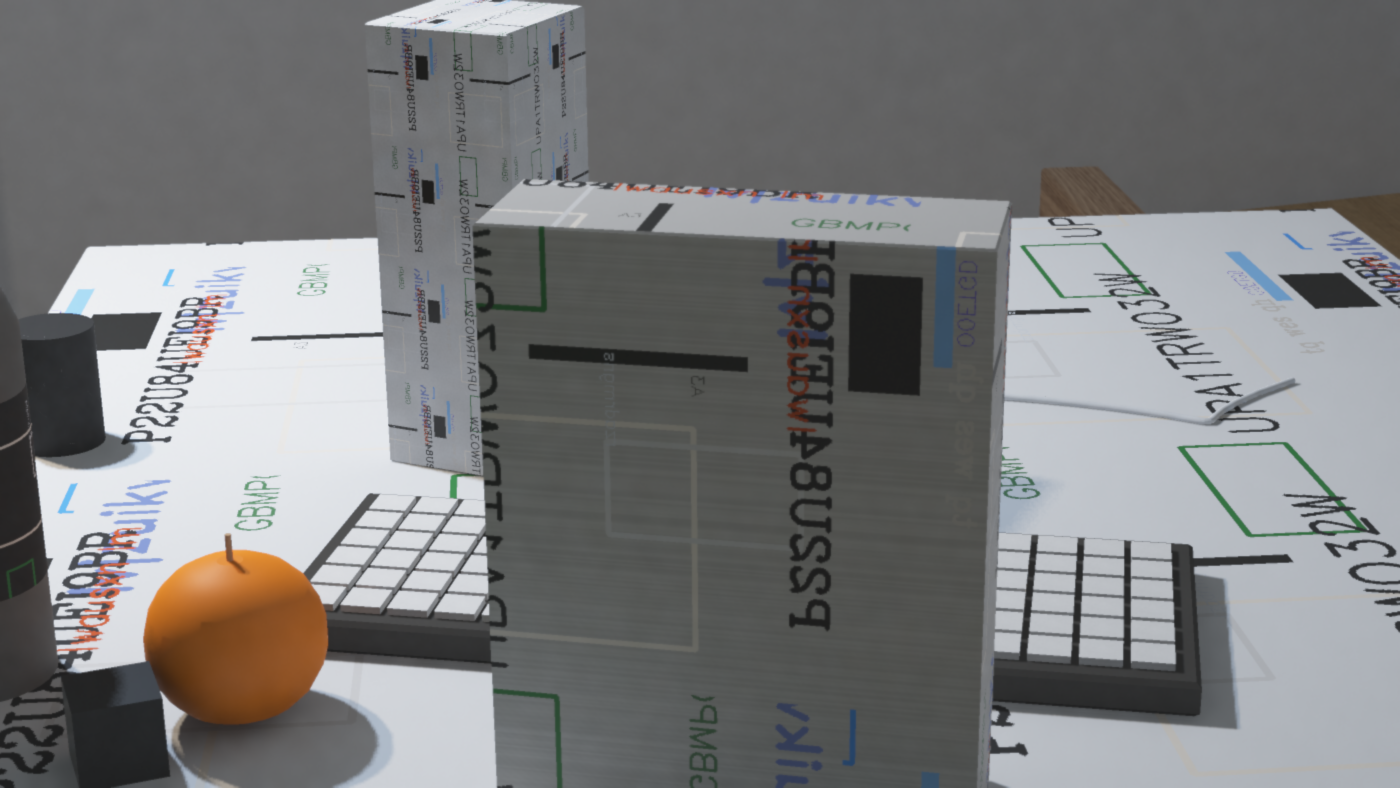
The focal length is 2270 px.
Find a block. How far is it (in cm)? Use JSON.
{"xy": [115, 726], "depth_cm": 78.2}
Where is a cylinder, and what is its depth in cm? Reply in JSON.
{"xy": [62, 383], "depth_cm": 107.4}
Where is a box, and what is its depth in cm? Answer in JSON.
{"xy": [441, 171], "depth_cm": 101.3}
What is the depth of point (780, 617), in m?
0.722
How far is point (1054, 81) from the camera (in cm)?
463.1
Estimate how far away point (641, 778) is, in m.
0.753
